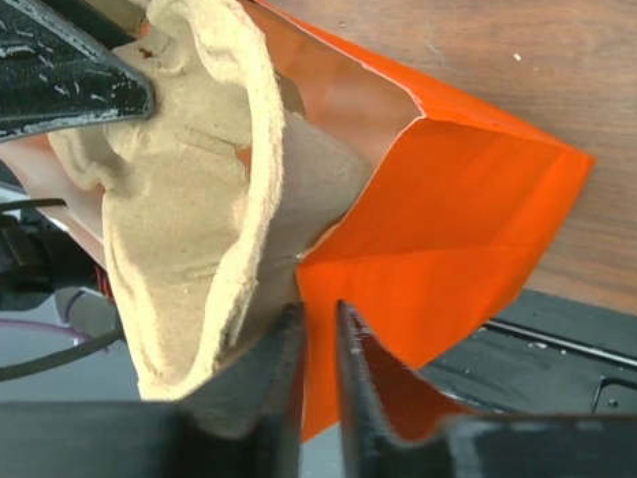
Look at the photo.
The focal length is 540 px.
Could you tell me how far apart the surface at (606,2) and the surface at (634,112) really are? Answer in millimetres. 75
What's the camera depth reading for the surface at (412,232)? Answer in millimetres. 177
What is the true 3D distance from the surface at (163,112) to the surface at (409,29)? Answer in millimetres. 286
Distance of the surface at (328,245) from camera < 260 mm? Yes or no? yes
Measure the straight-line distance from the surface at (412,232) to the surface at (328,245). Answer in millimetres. 43
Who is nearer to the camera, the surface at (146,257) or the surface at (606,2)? surface at (146,257)
